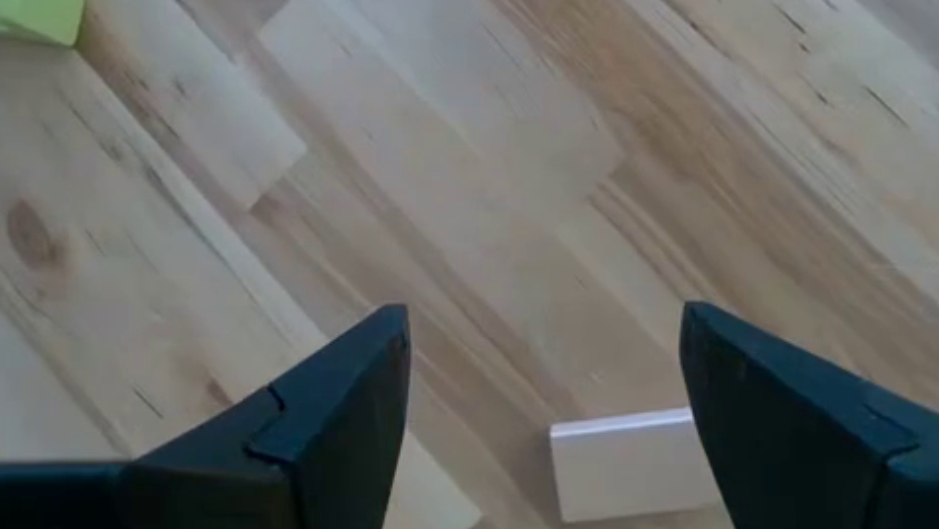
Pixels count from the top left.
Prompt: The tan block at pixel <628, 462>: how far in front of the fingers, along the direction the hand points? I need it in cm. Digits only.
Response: 8.2

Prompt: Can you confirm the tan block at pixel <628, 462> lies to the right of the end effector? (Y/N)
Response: Y

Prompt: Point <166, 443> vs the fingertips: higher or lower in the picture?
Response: lower

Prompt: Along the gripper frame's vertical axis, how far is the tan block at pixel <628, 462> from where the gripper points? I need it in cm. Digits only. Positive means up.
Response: -10.1

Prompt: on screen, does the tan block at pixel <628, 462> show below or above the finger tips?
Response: below

